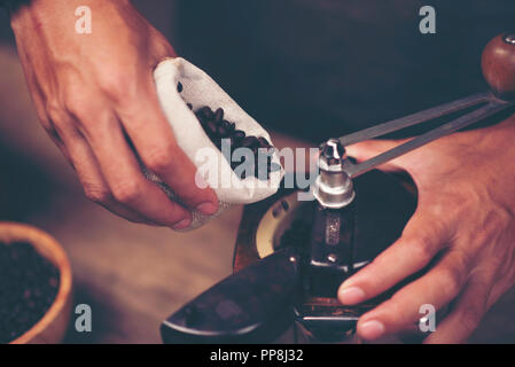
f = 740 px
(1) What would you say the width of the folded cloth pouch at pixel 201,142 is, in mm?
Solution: approx. 72 millimetres
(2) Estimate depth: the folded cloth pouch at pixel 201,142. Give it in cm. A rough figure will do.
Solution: approx. 44 centimetres
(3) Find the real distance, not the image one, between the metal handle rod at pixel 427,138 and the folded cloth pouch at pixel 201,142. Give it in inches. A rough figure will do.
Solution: approx. 5 inches
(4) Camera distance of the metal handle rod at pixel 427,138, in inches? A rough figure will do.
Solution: approx. 17 inches
